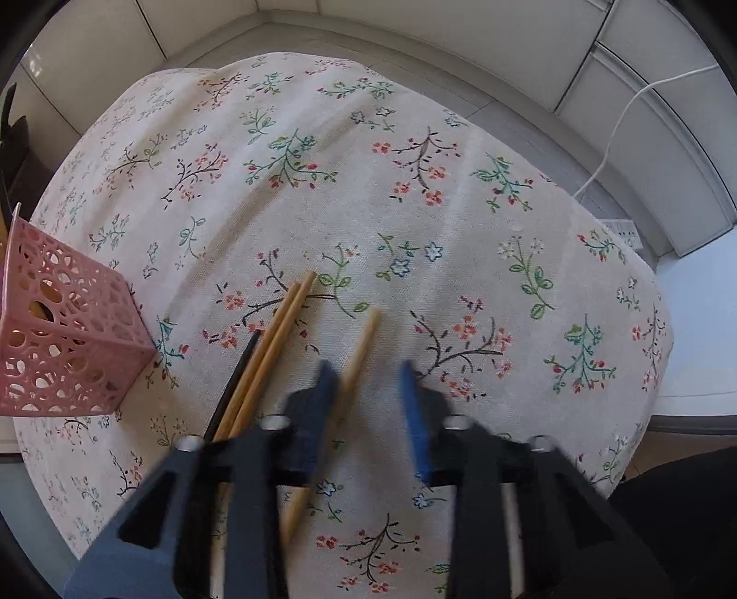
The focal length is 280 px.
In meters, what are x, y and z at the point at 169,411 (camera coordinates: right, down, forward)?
(-0.108, 0.059, 0.117)

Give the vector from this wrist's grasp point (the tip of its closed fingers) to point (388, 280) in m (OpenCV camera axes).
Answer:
(0.009, -0.044, 0.001)

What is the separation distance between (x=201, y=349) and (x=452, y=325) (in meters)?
0.124

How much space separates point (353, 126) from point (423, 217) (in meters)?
0.076

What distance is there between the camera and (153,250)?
0.139 metres

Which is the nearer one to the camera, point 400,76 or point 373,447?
point 373,447

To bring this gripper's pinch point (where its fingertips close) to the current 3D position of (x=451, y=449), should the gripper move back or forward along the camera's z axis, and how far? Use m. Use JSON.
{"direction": "back", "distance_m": 0.058}

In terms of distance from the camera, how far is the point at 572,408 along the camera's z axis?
0.114 metres

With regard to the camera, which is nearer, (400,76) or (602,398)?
(602,398)

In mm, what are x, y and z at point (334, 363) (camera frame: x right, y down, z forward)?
(-15, 27, 123)

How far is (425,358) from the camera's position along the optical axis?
124mm

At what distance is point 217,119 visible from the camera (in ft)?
0.538

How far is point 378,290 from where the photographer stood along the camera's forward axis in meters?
0.130

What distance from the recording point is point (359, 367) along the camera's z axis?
0.123 meters

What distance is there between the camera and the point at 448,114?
0.158 metres

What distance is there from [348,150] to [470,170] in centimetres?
7.1

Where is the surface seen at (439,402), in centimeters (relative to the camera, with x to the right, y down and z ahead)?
(2.6, 3.7, 9.6)

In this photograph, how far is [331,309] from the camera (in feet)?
0.423

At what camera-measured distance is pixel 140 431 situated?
0.373 feet

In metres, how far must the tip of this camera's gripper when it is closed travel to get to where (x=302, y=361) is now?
0.031

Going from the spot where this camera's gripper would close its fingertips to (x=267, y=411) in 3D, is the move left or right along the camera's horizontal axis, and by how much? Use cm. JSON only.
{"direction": "left", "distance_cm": 4.6}

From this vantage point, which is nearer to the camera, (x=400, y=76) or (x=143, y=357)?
(x=143, y=357)

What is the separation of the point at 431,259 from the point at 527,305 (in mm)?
55

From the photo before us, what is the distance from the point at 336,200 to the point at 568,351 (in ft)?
0.482

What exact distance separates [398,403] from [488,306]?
0.063 meters
